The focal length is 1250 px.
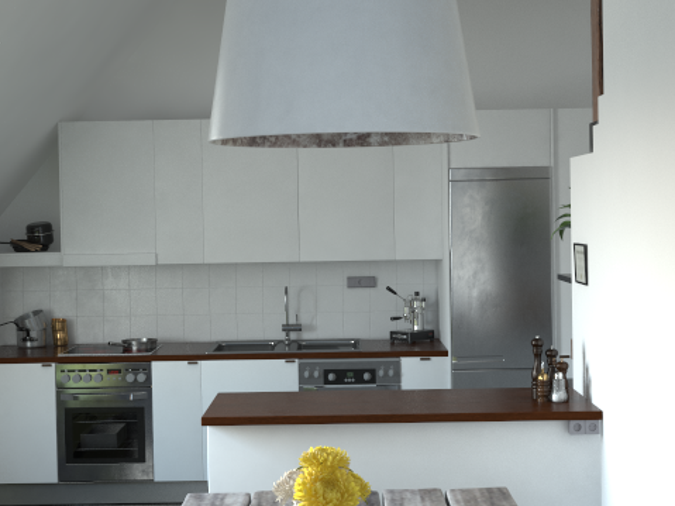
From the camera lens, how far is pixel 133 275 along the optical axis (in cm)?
830

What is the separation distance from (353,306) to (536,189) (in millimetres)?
1541

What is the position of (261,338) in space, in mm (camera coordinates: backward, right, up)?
(-8317, -507, -572)

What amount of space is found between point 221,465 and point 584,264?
181cm

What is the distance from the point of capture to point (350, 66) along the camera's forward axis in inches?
113

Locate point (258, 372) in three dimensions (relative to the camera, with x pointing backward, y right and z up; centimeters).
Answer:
(-758, -48, -73)

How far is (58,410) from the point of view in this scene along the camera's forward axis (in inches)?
299

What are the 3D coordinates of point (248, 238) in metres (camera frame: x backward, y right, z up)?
(-7.83, -0.56, 0.09)

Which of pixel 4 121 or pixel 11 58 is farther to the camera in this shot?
pixel 4 121

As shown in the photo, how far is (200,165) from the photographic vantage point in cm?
782

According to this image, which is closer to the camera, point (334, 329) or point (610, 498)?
point (610, 498)

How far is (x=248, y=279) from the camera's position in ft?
27.2

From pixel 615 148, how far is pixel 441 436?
1402mm

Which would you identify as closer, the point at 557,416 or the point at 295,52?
the point at 295,52

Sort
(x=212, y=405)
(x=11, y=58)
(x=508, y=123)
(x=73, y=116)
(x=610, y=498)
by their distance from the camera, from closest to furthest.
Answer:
1. (x=610, y=498)
2. (x=212, y=405)
3. (x=11, y=58)
4. (x=508, y=123)
5. (x=73, y=116)

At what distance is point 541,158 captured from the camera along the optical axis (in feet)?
24.7

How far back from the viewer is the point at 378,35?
290cm

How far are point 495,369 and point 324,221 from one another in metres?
1.40

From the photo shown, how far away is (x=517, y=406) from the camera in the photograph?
17.7ft

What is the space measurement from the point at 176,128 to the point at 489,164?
1.96m

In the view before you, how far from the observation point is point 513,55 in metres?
8.26

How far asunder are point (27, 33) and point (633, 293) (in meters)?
3.20

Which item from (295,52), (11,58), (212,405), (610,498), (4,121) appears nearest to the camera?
(295,52)
